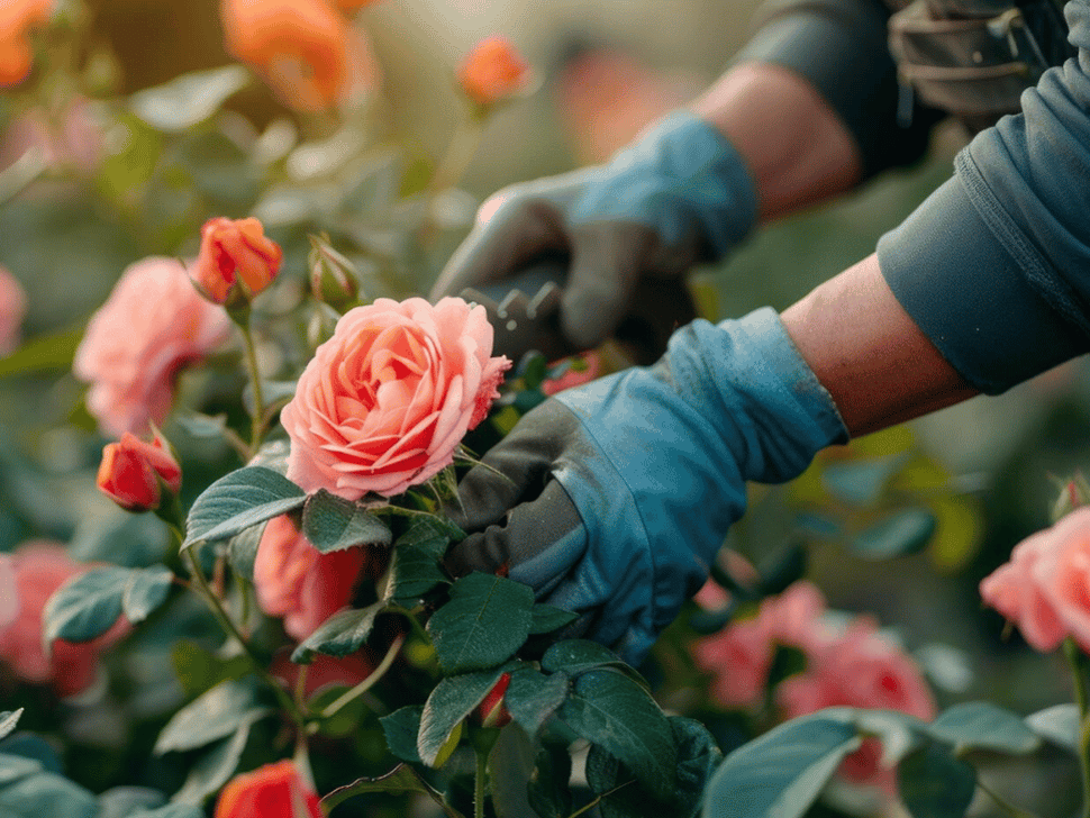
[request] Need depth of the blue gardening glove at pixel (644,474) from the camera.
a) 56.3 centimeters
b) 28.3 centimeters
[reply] a) 56.3 centimeters
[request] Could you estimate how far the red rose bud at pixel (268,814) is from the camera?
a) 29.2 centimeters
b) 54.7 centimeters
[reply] b) 54.7 centimeters
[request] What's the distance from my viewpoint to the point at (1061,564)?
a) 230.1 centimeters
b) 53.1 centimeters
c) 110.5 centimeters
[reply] b) 53.1 centimeters
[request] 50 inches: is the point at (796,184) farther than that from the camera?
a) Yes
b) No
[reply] b) No
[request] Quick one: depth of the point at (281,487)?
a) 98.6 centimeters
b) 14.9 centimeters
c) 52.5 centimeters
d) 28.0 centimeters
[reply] c) 52.5 centimeters
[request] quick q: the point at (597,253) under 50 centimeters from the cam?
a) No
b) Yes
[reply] a) No
